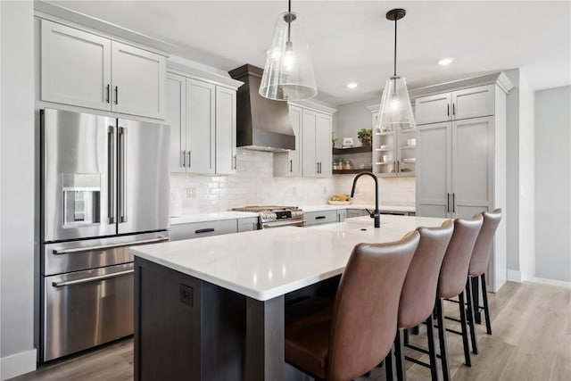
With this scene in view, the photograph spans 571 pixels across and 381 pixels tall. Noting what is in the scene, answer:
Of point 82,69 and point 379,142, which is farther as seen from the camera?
point 379,142

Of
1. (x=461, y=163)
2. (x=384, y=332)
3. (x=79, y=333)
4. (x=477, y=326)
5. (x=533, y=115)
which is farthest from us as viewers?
(x=533, y=115)

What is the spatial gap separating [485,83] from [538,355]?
9.43 ft

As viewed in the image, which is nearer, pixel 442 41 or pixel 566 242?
pixel 442 41

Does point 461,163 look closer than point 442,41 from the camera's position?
No

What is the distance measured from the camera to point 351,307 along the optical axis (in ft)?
3.72

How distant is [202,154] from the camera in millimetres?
3586

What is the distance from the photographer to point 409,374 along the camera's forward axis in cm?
216

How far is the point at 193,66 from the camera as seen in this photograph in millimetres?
3840

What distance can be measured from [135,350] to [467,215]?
12.4 ft

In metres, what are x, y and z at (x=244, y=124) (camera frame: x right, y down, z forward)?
(-0.51, -0.81, 4.03)

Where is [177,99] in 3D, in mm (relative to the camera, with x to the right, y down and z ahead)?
(-1105, -928, 3348)

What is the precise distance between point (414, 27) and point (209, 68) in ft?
7.65

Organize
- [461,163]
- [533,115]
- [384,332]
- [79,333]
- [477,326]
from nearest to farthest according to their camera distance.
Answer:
[384,332], [79,333], [477,326], [461,163], [533,115]

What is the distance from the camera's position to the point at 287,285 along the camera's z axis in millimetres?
1082

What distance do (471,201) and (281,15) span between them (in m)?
3.28

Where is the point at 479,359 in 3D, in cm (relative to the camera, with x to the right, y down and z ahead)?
(138, 120, 234)

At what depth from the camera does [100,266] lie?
2494 millimetres

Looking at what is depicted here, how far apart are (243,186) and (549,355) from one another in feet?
11.4

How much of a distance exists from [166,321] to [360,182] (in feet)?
15.3

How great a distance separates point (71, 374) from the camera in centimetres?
217

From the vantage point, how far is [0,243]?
208 cm

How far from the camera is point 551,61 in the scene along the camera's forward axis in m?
3.77
